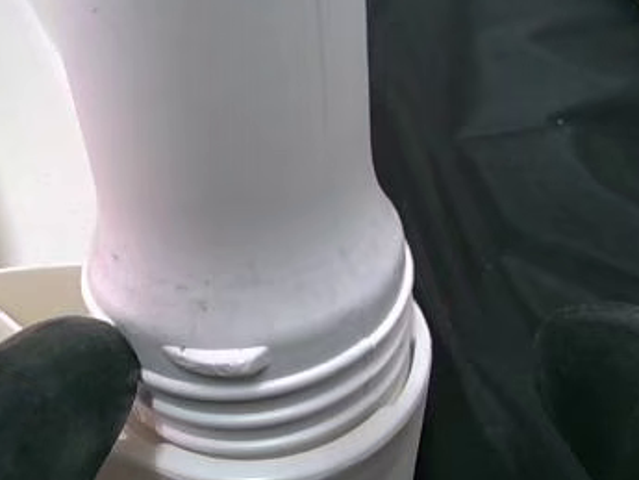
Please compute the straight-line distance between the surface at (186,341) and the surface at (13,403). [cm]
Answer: roughly 2.5 centimeters
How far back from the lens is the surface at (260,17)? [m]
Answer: roughly 0.074 meters
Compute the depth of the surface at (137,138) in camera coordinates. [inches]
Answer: roughly 3.2 inches
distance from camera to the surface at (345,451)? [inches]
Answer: roughly 3.9 inches
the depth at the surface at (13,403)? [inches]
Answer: roughly 2.7 inches
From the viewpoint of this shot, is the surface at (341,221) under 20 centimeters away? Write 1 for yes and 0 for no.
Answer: 1
